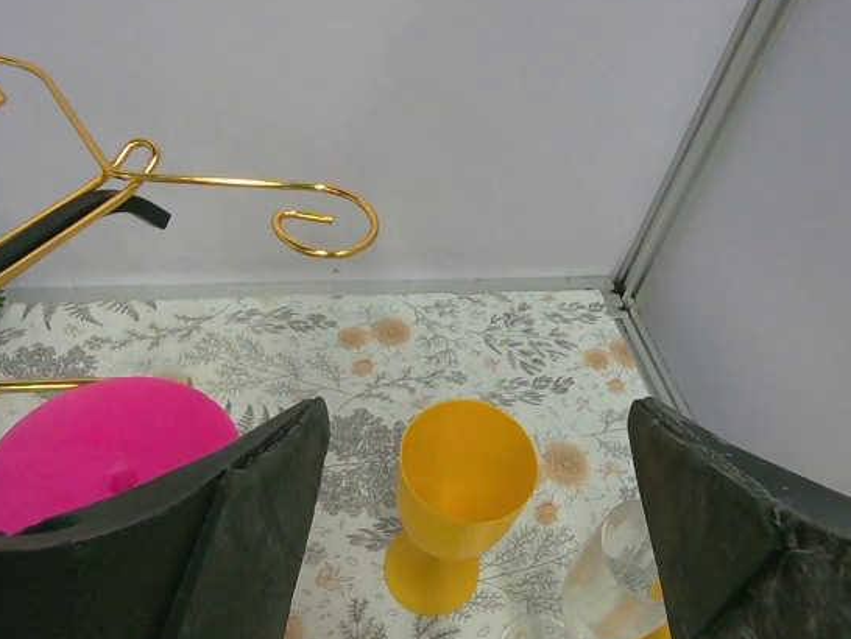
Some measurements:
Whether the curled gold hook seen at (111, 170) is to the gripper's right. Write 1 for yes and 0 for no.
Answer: 0
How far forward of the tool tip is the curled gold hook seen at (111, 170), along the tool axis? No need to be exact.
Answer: That'd be 17 centimeters.
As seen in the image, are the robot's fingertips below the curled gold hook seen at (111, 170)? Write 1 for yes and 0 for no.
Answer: 1.
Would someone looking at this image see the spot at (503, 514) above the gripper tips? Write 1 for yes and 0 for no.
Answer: 0.
